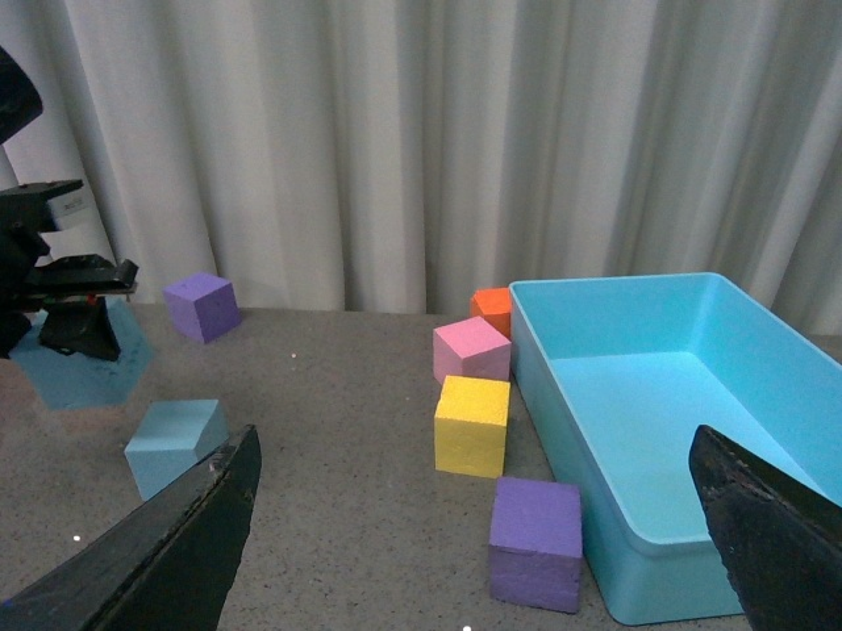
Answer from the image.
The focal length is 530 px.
How far left/right, up/down and in/out from the fingertips is the resting block at (176, 444)? Reply in plain English. -> The displacement from the fingertips to the resting block at (176, 444) in the end-effector frame is 8 inches left, 8 inches down and 9 inches forward.
Ignoring left-right and up-down, how far ahead of the fingers along the gripper's pointing direction is the held block at (82, 368)? Reply in plain English. -> To be level with the held block at (82, 368), the gripper must still advance 9 inches.
Which way, and how far, should the hand shift sideways to be centered on the held block at (82, 368)? Reply in plain English. -> The left/right displacement of the held block at (82, 368) relative to the tool tip is 10 inches left.
